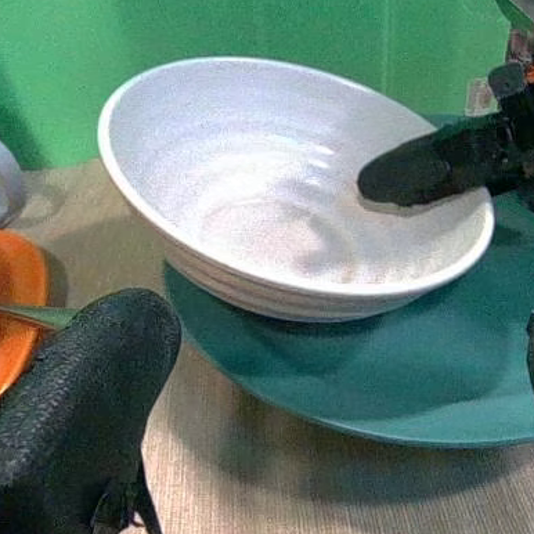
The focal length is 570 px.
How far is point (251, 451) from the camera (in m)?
0.206
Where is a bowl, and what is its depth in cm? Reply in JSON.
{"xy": [237, 154], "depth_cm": 26.6}
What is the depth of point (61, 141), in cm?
38.1
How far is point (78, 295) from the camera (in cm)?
28.7
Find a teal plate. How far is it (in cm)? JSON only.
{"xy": [430, 372], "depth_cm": 22.1}
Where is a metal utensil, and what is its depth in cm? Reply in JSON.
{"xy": [40, 317], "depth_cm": 23.5}
